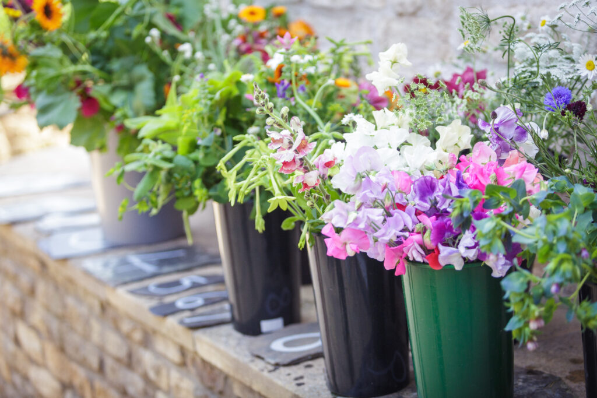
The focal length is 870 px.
> which one is more distant the purple sweet pea flower at pixel [504, 130] or the green leaf at pixel [56, 108]
green leaf
> What is the range offset of the spot at pixel [290, 284] behind the pink sweet pea flower at pixel [344, 242] in cm? Leave out the unit.
34.1
> depth from camera for the flower bucket at pixel [259, 269]
Give it in cm. Leave out the unit.
123.6
> Distance from camera: which is greater, the chalkboard label at pixel [147, 264] or the spot at pixel [310, 167]?
chalkboard label at pixel [147, 264]
> What's the range from the camera to the spot at pixel [284, 87] in cm? Leave out the unit.
115.4
> the spot at pixel [374, 203] further than 50 cm from cam
Return a boolean.
true
> How distant is the green leaf at pixel [56, 108] from the purple sweet pea flower at pixel [504, 130] in cm? Leave out the unit.
83.5
